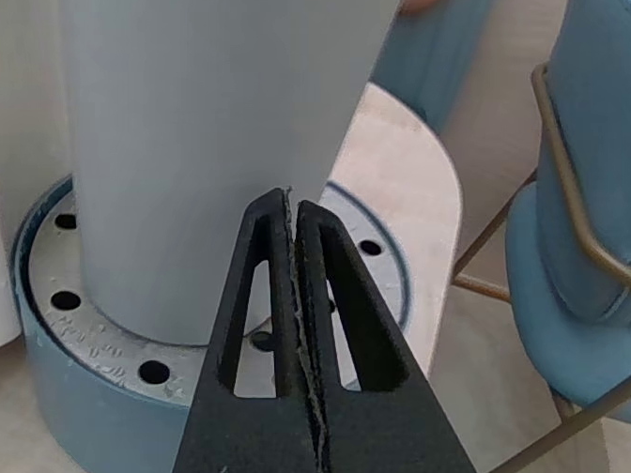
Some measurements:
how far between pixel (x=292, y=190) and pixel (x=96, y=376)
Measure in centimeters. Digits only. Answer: 7.2
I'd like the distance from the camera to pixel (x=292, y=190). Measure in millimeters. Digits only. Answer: 149
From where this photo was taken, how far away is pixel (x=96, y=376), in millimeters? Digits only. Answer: 157
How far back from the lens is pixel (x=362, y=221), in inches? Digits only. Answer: 9.1
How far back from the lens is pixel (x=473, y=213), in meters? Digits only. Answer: 1.392
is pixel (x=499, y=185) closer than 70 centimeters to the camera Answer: no
